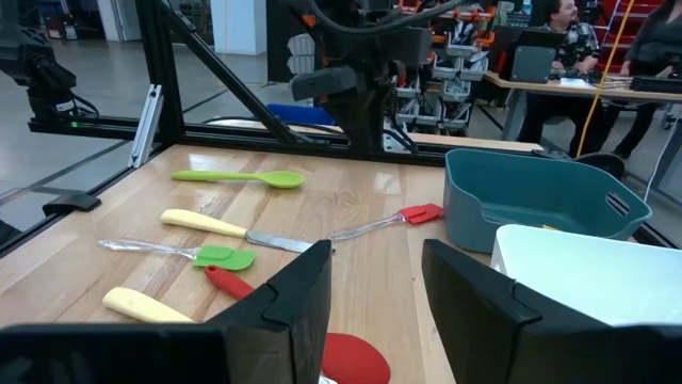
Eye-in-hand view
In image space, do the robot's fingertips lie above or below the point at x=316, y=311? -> Above.
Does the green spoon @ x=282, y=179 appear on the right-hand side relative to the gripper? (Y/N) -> N.
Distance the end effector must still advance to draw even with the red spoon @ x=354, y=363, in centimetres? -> 10.7
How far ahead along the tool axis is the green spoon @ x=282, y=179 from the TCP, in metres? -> 0.392
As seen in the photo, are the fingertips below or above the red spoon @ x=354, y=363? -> Above.
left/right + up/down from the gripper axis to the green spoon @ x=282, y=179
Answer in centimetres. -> 10.0 to the left, then 10.8 down
